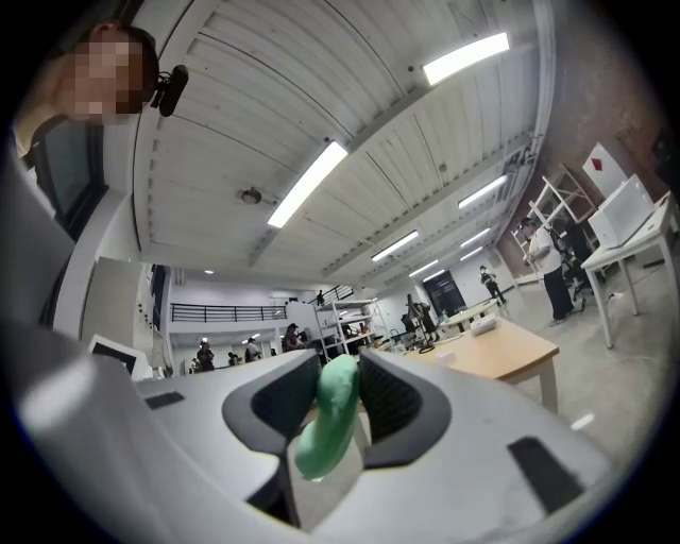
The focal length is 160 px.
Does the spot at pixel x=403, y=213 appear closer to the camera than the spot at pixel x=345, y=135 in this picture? No
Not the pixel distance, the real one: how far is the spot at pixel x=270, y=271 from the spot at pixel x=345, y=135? 2.92 meters
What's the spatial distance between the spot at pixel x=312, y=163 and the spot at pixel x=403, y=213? 2.37 meters
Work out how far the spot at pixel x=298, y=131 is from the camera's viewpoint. 1.33 meters
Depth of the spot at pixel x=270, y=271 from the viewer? 3.38 meters
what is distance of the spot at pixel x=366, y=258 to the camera 4.62 meters
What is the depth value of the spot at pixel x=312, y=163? 1.36 meters
